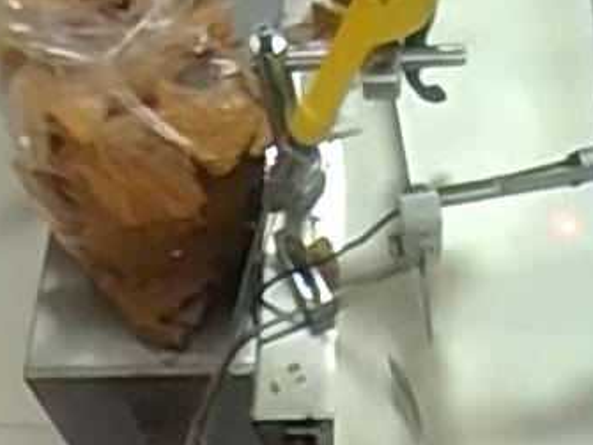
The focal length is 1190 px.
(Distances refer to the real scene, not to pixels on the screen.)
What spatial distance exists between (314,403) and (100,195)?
207 mm

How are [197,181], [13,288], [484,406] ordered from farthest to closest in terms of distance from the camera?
[13,288] > [197,181] > [484,406]

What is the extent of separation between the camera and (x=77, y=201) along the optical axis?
2.560 ft

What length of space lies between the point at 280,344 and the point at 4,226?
2.895 feet

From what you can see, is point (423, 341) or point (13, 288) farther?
point (13, 288)

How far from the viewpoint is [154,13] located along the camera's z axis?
0.697 metres

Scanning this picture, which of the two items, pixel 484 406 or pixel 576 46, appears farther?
pixel 576 46

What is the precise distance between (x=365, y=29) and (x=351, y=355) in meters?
0.180

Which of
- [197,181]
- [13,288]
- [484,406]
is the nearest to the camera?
[484,406]

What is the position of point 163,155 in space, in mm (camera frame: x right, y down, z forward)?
(-80, -40, 734)

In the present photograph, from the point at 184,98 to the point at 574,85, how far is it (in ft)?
0.839

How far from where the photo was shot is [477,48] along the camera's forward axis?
0.807 metres

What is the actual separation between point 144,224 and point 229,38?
14.3 cm

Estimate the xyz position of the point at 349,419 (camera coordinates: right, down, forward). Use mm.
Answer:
(29, 108, 652)

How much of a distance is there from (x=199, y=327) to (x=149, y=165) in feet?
0.433

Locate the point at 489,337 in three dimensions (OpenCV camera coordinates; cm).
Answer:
(11.0, 6.5, 67.0)

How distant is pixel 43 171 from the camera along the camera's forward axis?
0.775 m

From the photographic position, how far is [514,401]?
64.8 centimetres

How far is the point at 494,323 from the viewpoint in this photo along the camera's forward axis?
675mm

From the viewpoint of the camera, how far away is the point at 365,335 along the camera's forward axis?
0.677 metres

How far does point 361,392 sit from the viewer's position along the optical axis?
0.658 meters

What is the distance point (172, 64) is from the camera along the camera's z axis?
781 millimetres

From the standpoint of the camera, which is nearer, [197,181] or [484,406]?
[484,406]
